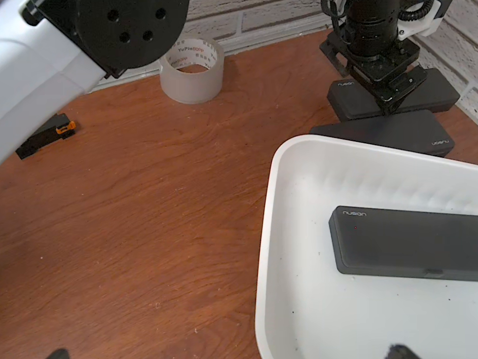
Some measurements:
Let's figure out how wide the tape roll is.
I'd estimate 0.088 meters.
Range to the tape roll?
Depth: 0.472 meters.
